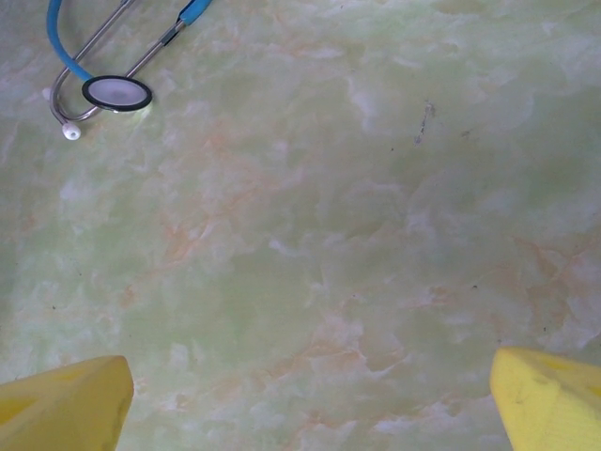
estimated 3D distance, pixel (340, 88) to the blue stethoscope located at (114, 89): 16.7 cm
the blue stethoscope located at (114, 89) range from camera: 26.6 cm
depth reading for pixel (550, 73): 19.0 cm
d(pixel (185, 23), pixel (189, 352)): 24.2 cm
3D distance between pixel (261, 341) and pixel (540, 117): 18.9 cm
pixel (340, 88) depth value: 22.8 cm
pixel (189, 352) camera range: 21.6 cm
